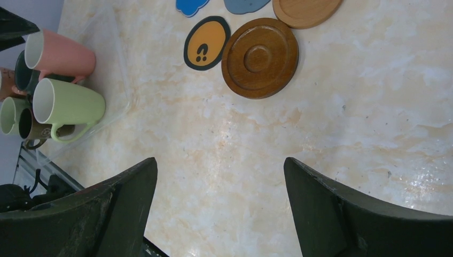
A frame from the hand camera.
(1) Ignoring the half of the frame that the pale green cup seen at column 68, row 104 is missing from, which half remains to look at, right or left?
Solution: left
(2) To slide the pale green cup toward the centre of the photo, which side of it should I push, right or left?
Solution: left
